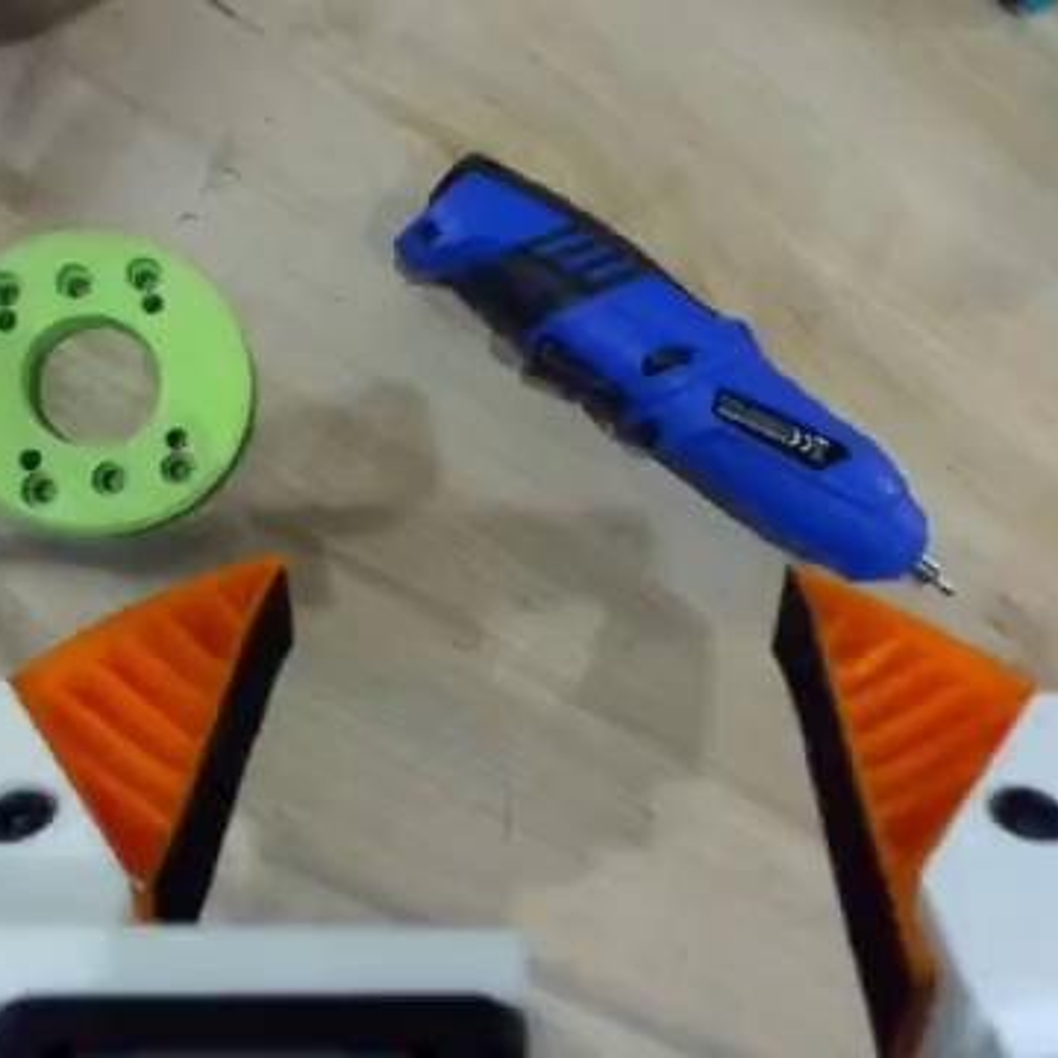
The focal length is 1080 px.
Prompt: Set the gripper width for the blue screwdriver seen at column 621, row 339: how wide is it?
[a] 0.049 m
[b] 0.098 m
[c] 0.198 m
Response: a

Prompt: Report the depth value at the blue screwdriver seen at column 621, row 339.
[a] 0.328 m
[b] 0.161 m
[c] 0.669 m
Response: a

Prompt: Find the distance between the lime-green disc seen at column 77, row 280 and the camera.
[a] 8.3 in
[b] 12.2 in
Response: b

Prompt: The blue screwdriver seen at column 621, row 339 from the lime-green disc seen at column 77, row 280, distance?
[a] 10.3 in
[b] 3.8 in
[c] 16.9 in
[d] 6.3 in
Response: d

